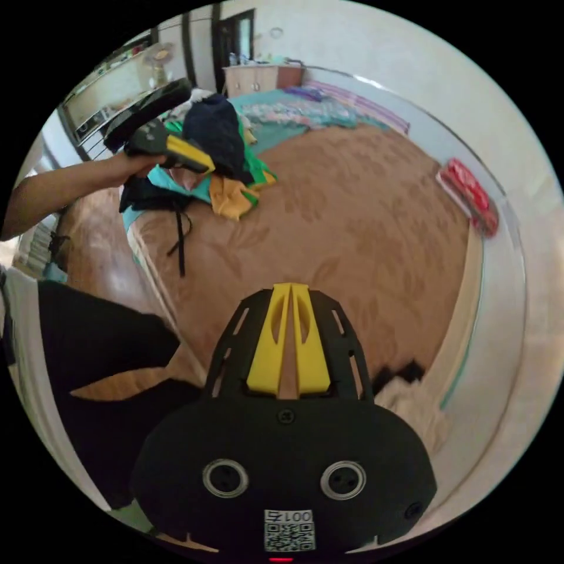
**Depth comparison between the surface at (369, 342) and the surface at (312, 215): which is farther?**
The surface at (312, 215).

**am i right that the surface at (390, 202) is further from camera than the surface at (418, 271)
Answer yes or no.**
Yes.

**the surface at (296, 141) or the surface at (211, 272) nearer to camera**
The surface at (211, 272).

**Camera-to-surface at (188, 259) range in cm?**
41.9 centimeters.

